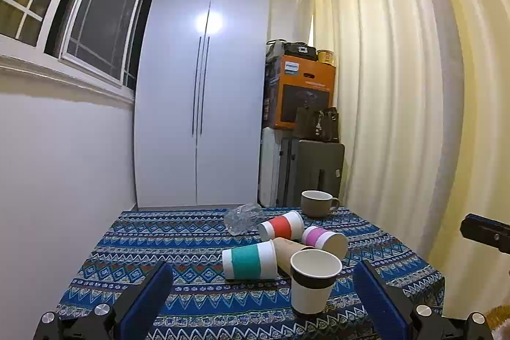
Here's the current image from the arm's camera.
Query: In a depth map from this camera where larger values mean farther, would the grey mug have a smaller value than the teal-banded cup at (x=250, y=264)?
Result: No.
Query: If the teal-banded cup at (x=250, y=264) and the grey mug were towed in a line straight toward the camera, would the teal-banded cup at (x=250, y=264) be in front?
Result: Yes.
